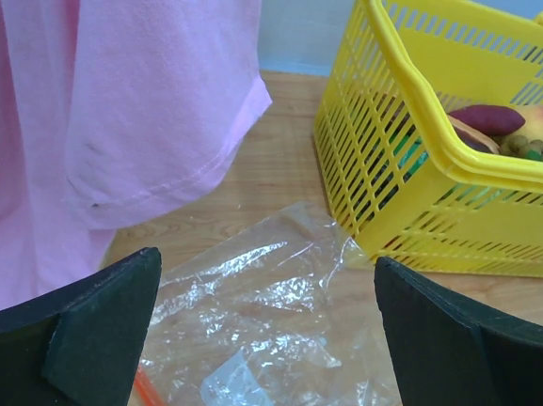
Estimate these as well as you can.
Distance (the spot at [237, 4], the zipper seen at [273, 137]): can't see any zipper
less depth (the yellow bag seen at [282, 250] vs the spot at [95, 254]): not found
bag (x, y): [271, 314]
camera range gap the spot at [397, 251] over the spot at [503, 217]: 0.056 metres
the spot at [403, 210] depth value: 0.337 metres
